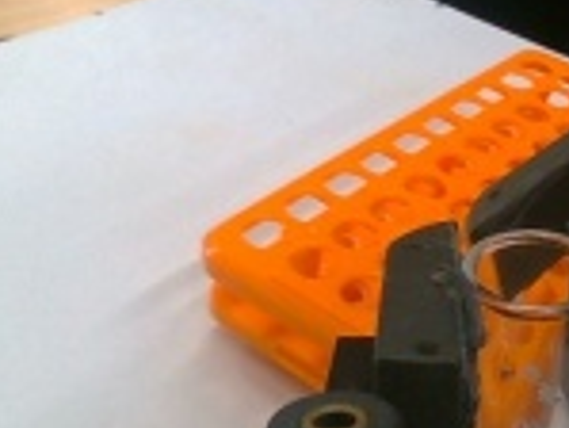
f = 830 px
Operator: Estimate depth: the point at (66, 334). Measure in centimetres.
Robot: 32.6 cm
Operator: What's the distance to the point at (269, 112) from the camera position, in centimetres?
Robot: 46.1 cm
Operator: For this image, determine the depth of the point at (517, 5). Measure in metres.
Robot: 1.169 m
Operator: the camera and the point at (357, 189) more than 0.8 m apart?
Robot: nope
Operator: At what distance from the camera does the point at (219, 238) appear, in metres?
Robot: 0.298 m
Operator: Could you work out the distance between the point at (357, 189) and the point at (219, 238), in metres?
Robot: 0.077 m
